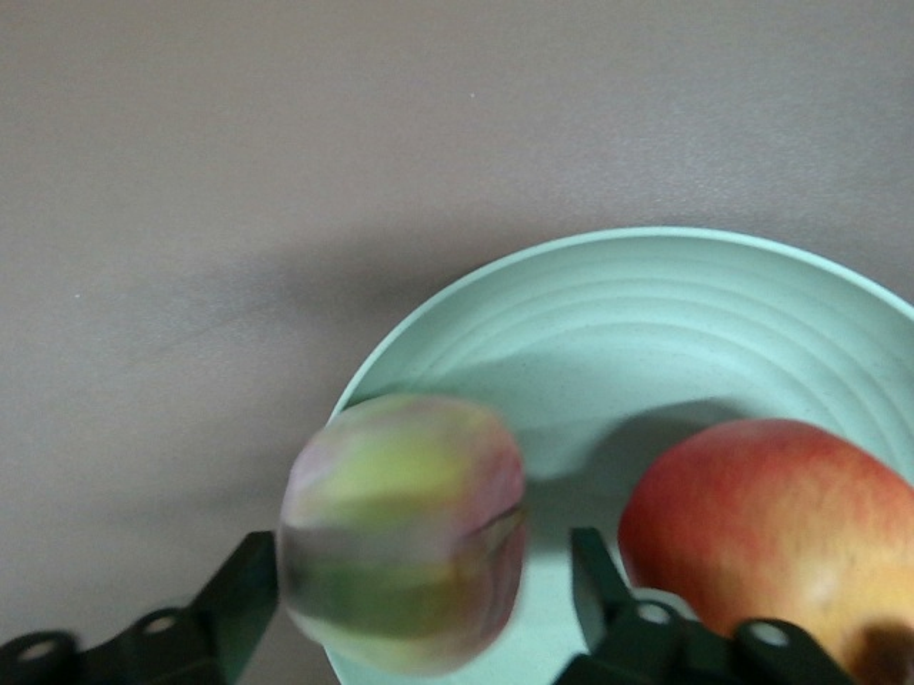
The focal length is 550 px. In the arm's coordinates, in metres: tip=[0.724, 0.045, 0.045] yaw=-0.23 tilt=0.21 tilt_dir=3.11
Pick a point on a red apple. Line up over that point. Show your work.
Red apple: at (771, 530)
Where the gripper would land: (424, 545)
Offset right in the picture: about 0.089 m
Offset up in the picture: about 0.021 m
Picture right, in the arm's axes = (cos(yaw), sin(yaw)) = (cos(-0.23), sin(-0.23)) = (0.974, -0.228)
Picture up, in the arm's axes = (-sin(yaw), cos(yaw)) = (0.228, 0.974)
Move = offset right * picture right + offset up * picture up = 0.089 * (0.974, -0.228) + 0.021 * (0.228, 0.974) = (0.091, 0.000) m
Goal = tip + move = (0.724, 0.045) + (0.091, 0.000) = (0.815, 0.045) m
Length of the move = sqrt(0.091^2 + 0.000^2) = 0.091 m
Lined up already (within 0.02 m)? 0.091 >= 0.02, so no
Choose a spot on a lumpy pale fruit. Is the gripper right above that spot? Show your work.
Lumpy pale fruit: at (407, 551)
Where the gripper would land: (424, 545)
Offset right in the picture: about 0.005 m (measured in the arm's xy plane; from this camera angle, the point appears left of the landing spot)
Offset up in the picture: about 0.015 m
Picture right, in the arm's axes = (cos(yaw), sin(yaw)) = (cos(-0.23), sin(-0.23)) = (0.974, -0.228)
Picture up, in the arm's axes = (-sin(yaw), cos(yaw)) = (0.228, 0.974)
Move = offset right * picture right + offset up * picture up = 0.005 * (0.974, -0.228) + 0.015 * (0.228, 0.974) = (0.008, 0.013) m
Goal = tip + move = (0.724, 0.045) + (0.008, 0.013) = (0.732, 0.058) m
Length of the move = sqrt(0.008^2 + 0.013^2) = 0.015 m
Lined up (within 0.02 m)? 0.015 < 0.02, so yes
